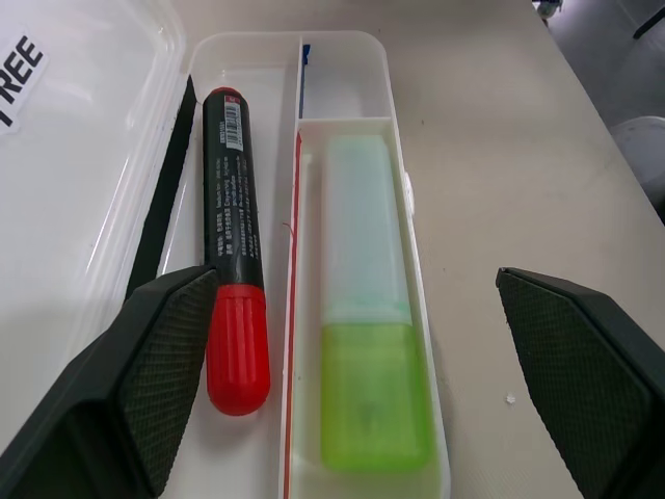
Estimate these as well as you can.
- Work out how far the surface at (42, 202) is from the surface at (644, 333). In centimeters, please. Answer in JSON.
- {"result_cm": 13.9}
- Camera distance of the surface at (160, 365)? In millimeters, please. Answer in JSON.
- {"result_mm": 68}
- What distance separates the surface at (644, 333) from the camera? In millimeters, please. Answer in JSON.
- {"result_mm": 66}
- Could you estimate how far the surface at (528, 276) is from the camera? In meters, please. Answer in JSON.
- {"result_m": 0.091}
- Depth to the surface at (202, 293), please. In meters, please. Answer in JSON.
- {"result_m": 0.092}
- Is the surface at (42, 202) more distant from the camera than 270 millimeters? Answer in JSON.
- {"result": false}
